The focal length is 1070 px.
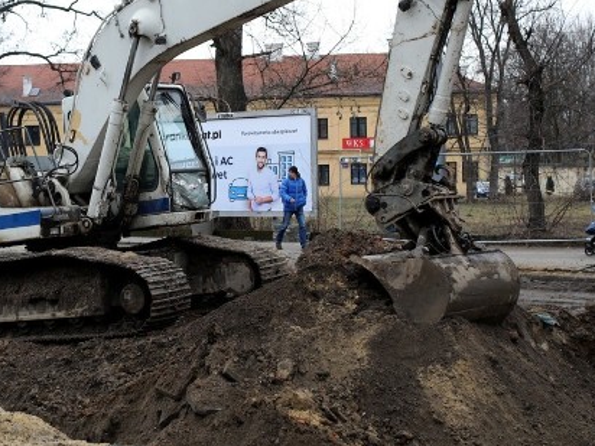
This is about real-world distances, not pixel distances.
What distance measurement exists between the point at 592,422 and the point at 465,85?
34086 millimetres

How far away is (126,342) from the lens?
9.49 metres

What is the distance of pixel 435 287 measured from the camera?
7.07m

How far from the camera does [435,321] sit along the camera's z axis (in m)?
7.01

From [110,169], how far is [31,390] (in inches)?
105

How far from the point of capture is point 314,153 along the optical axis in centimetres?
2195

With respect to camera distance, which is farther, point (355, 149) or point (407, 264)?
point (355, 149)

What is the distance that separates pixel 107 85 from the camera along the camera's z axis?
400 inches

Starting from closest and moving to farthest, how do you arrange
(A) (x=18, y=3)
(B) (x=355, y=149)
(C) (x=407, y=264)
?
(C) (x=407, y=264) → (A) (x=18, y=3) → (B) (x=355, y=149)

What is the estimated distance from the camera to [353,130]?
196 feet

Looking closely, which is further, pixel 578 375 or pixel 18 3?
pixel 18 3

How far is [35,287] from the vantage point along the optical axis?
10.4 metres

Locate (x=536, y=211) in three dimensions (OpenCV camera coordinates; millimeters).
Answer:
(4628, -233, 21454)

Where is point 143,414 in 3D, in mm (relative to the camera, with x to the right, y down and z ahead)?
(-1022, 1278, 7084)

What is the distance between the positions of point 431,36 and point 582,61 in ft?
67.8

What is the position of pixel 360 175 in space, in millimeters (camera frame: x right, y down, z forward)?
(1551, -1194, 27008)

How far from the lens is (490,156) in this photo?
21.8m

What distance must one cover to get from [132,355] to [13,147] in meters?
2.92

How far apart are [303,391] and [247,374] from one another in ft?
2.03

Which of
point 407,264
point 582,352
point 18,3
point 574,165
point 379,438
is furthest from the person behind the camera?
point 18,3

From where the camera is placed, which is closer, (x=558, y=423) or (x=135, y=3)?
(x=558, y=423)

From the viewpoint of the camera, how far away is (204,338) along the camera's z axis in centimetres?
769

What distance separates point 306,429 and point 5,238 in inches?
215
